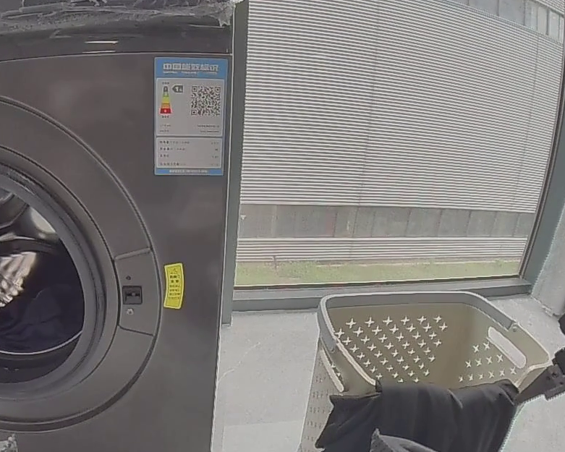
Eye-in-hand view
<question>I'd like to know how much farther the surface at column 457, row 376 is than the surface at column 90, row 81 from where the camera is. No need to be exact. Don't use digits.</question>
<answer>nineteen inches</answer>
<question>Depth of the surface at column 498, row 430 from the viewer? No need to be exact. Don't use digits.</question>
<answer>twenty inches</answer>
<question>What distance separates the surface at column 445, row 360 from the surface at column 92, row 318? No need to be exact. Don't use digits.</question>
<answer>twenty-nine inches</answer>
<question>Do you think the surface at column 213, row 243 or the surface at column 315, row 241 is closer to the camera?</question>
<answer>the surface at column 213, row 243</answer>
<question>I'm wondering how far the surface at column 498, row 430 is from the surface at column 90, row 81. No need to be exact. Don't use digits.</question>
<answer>twenty-seven inches</answer>
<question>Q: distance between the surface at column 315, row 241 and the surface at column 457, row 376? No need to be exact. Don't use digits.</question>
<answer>twenty-six inches</answer>
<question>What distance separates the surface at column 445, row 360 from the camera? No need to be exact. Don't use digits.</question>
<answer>thirty-one inches</answer>
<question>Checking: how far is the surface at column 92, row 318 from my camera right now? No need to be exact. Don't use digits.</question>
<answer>fifteen inches</answer>
